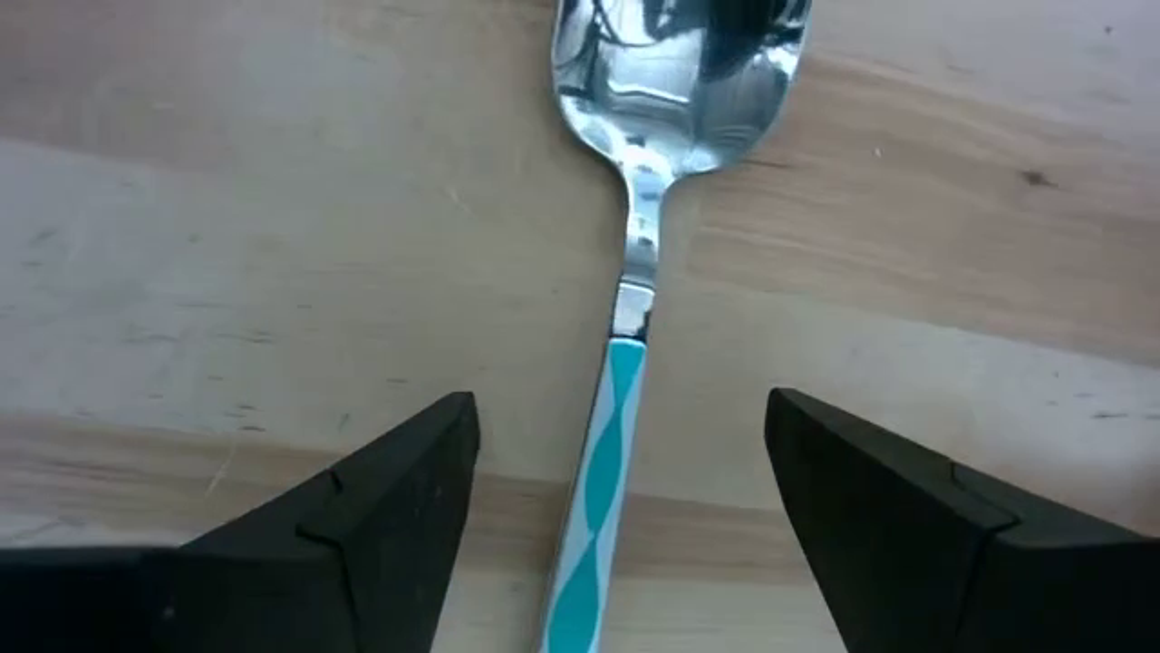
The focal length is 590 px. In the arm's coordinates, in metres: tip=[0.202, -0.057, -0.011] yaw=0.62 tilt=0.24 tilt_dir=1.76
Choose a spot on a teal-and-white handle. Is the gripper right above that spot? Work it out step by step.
Teal-and-white handle: pixel (608, 474)
Going straight down, the gripper lands at: (634, 425)
Offset right in the picture ≈ -0.005 m
Offset up in the picture ≈ -0.009 m
Picture right, in the arm's axes = (cos(yaw), sin(yaw)) = (cos(0.62), sin(0.62)) = (0.814, 0.581)
Picture up, in the arm's axes = (-sin(yaw), cos(yaw)) = (-0.581, 0.814)
Move = offset right × picture right + offset up × picture up = -0.005 × (0.814, 0.581) + (-0.009) × (-0.581, 0.814) = (0.001, -0.010) m
Target = tip + move = (0.202, -0.057) + (0.001, -0.010) = (0.203, -0.067) m
Length of the move = √(0.001² + (-0.010)²) = 0.010 m
Lined up (within 0.02 m)? 0.010 < 0.02, so yes
